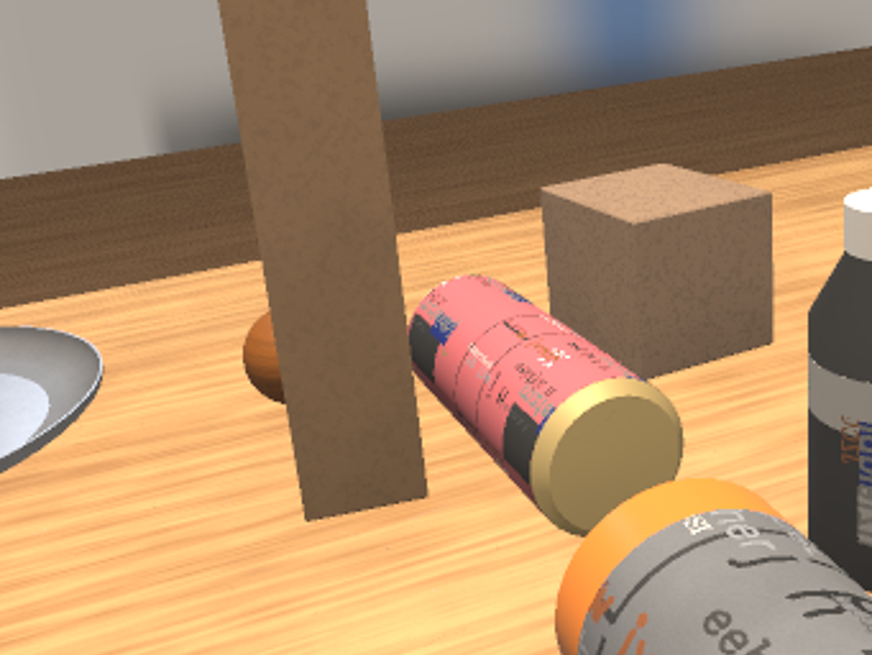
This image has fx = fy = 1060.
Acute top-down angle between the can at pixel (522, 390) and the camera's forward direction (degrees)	17
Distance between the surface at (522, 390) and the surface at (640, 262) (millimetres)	113
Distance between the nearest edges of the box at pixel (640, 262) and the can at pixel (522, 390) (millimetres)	37
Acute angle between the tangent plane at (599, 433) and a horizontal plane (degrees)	90
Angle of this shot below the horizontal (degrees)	20
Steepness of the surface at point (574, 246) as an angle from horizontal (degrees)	90
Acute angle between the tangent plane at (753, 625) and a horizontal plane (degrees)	16
